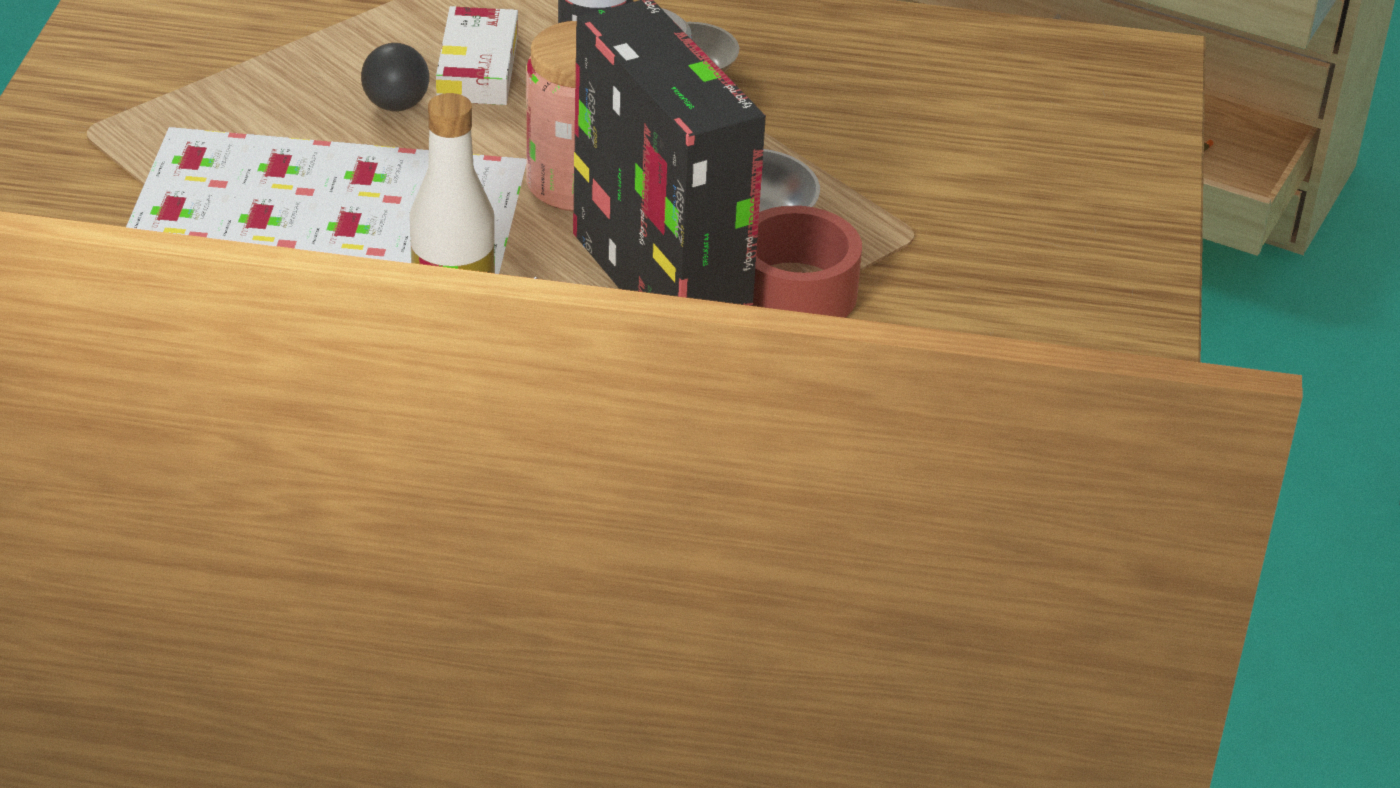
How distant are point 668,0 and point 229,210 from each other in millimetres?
486

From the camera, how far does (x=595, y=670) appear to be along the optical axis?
177.4 cm

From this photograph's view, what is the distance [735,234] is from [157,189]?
1.631 ft

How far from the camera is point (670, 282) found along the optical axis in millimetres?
2029

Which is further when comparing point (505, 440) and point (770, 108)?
point (770, 108)

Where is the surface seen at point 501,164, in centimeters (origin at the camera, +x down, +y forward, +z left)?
(-18.7, 224.2, 16.2)

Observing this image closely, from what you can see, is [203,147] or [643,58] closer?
[643,58]

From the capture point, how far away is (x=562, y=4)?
2.291 m

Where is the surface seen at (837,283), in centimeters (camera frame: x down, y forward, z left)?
(-8.3, 207.3, -10.4)

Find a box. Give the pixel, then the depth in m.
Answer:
(664, 159), 1.976 m

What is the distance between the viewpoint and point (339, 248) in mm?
2146

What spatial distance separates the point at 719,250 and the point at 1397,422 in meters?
1.696

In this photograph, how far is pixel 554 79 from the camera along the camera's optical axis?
83.42 inches

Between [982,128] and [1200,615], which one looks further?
[982,128]

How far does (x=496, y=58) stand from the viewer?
2.314 metres

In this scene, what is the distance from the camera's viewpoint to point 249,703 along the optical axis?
184.3 centimetres

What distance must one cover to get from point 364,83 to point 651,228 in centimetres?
36.4

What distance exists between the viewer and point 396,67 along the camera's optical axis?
2255 mm
